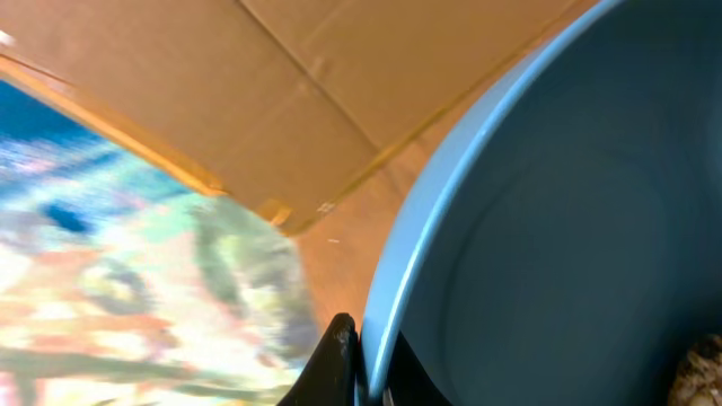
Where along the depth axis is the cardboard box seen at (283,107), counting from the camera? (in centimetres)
47.9
